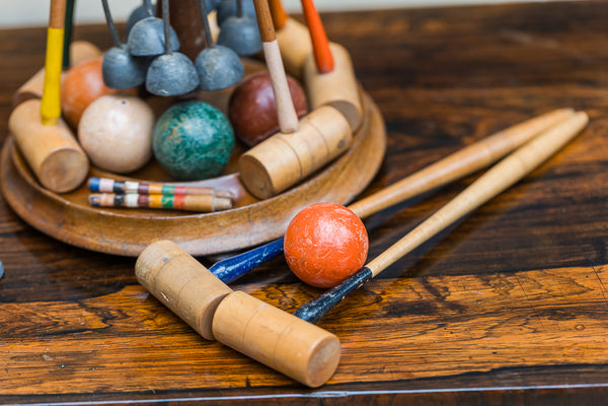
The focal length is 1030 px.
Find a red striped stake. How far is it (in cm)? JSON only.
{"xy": [150, 188], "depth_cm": 52.1}
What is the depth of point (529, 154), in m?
0.560
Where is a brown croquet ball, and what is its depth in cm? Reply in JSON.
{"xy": [259, 108], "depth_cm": 54.4}
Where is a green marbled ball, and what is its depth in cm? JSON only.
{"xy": [193, 140], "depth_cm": 51.9}
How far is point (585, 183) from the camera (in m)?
0.565
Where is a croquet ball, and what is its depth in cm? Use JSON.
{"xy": [325, 245], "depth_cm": 47.9}
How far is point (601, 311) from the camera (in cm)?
48.4
